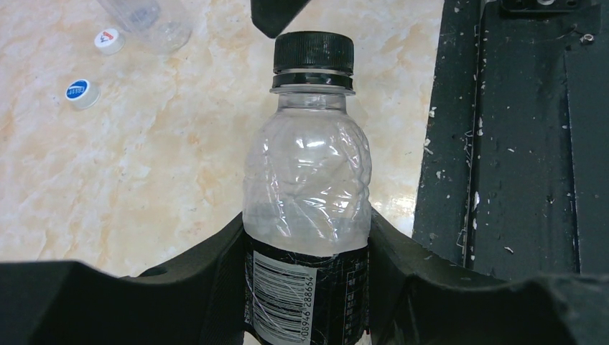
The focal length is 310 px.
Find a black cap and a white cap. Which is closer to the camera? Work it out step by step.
Black cap: at (307, 49), depth ~ 10.4 cm
White cap: at (108, 39), depth ~ 36.5 cm
Compare the depths: 10.4 < 36.5
Closer to the camera: black cap
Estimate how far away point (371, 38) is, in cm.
31.1
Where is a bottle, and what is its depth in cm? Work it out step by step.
Location: (307, 210)
Edge pixels: (243, 188), (368, 188)
Apparent size = 368 - 243 = 125 px
Real size ~ 4.4 cm
Distance = focal length * real size / apparent size = 310 * 4.4 / 125 = 10.9 cm
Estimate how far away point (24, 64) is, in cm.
39.4
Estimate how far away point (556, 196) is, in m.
0.215
